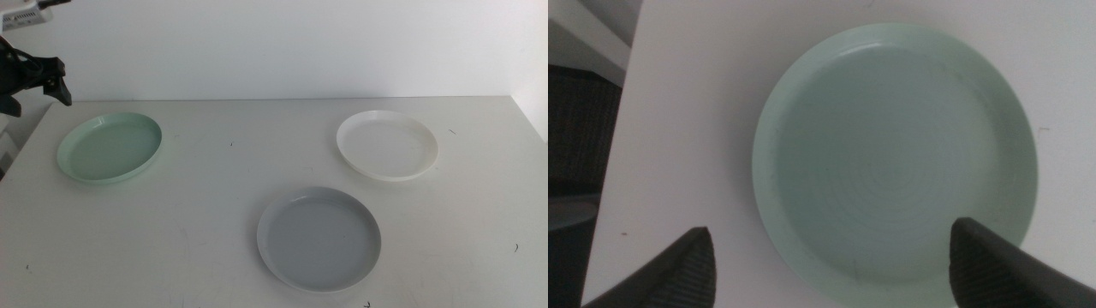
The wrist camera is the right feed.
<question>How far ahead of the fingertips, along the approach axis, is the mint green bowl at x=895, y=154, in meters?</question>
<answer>That'd be 0.153 m.</answer>
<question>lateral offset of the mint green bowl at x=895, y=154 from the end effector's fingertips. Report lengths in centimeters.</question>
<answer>Approximately 4.8 cm right.</answer>
